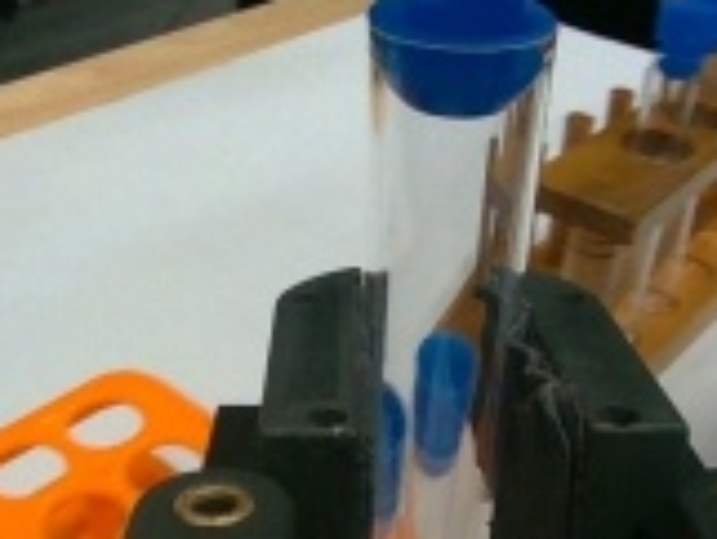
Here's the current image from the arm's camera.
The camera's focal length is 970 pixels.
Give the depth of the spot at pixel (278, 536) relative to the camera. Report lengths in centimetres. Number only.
6.8
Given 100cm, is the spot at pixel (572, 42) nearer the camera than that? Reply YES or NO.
YES
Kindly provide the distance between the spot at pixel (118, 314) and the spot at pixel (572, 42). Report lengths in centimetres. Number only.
37.0
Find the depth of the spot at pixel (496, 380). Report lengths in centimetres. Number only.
7.9
